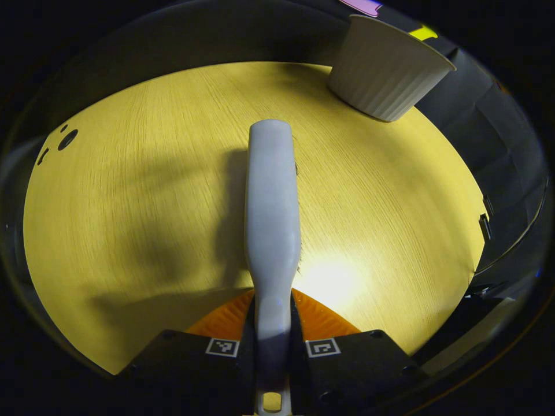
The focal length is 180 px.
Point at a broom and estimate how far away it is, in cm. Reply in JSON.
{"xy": [271, 202], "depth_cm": 11.5}
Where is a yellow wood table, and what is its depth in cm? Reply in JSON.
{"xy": [134, 190], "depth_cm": 15.5}
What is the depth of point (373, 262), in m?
0.18
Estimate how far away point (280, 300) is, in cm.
9.8
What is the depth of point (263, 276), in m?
0.10
